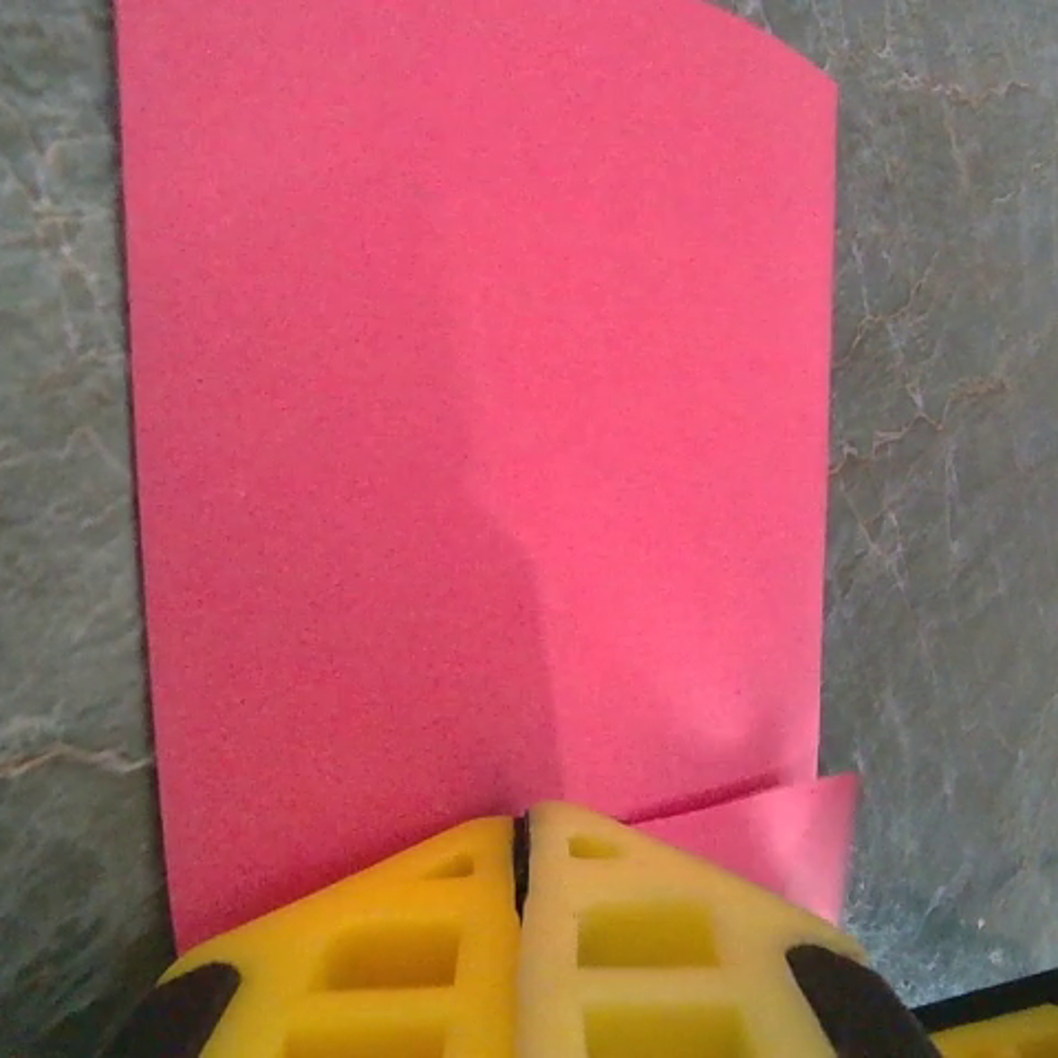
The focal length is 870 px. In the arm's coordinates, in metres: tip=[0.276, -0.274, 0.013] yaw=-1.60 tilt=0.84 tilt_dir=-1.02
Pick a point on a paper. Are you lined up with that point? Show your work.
Paper: at (472, 441)
Where the gripper would land if it went straight down: (518, 843)
Gap right in the image ≈ -0.006 m
Gap up in the image ≈ 0.044 m
Image right, in the arm's axes = (cos(yaw), sin(yaw)) = (cos(-1.60), sin(-1.60)) = (-0.029, -1.000)
Image up, in the arm's axes = (-sin(yaw), cos(yaw)) = (1.000, -0.029)
Move = gap right × image right + gap up × image up = -0.006 × (-0.029, -1.000) + 0.044 × (1.000, -0.029) = (0.044, 0.005) m
New position = tip + move = (0.276, -0.274) + (0.044, 0.005) = (0.320, -0.269) m
Length of the move = √(0.044² + 0.005²) = 0.044 m
Lined up (within 0.02 m)? 0.044 ≥ 0.02, so no
